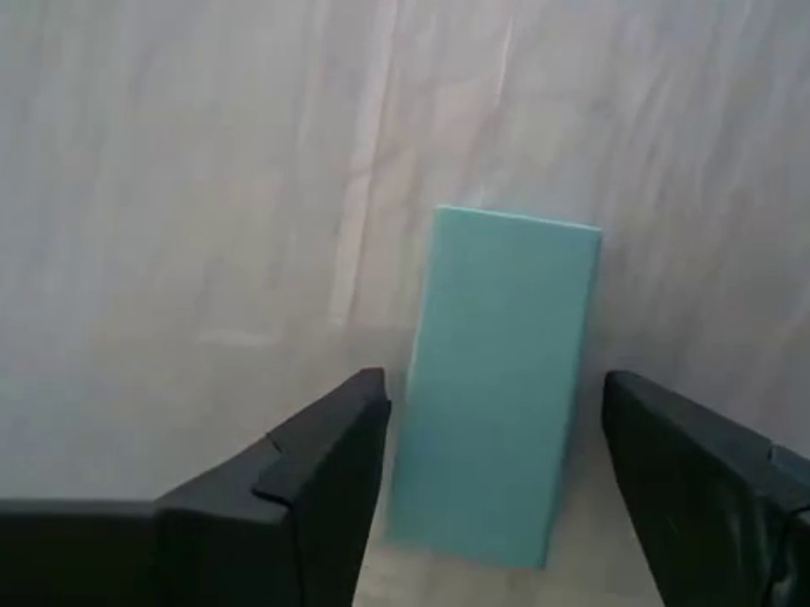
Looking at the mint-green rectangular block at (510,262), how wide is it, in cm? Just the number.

3

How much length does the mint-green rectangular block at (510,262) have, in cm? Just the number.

6

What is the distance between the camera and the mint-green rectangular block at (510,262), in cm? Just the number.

9

